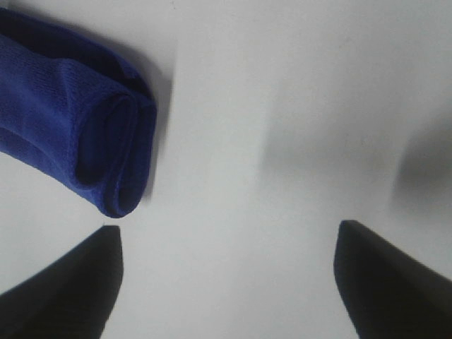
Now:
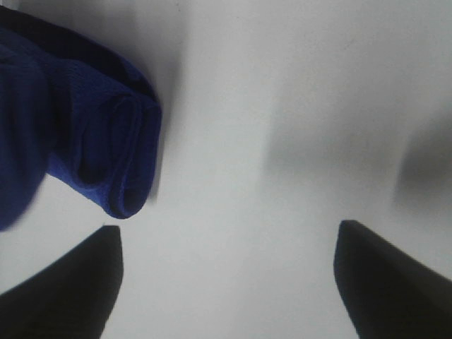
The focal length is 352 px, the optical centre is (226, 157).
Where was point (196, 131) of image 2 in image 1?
[192, 130]
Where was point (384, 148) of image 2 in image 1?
[380, 147]
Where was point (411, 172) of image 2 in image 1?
[407, 171]
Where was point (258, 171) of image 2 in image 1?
[254, 170]
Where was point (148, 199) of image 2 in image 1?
[143, 198]
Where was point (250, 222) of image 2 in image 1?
[246, 221]
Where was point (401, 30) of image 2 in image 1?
[396, 27]
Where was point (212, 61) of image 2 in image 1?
[208, 60]
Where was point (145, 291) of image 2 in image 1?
[141, 291]
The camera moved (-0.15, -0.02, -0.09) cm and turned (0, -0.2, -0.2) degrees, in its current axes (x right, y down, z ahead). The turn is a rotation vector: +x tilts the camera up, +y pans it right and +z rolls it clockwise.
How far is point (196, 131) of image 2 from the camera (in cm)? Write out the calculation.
Same point in image 1: (192, 130)
Lens distortion: small
Corrected for the turn = (192, 130) rotated by (0, 0.2, 0.2) degrees = (193, 130)
Disparity in x = 193 - 196 = -3 px, too small to triangulate
Depth ≈ 18.9 cm
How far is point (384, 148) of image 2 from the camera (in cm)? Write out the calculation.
Same point in image 1: (380, 147)
Lens distortion: small
Corrected for the turn = (380, 147) rotated by (0, 0.2, 0.2) degrees = (382, 148)
Disparity in x = 382 - 384 = -2 px, too small to triangulate
Depth ≈ 14.6 cm
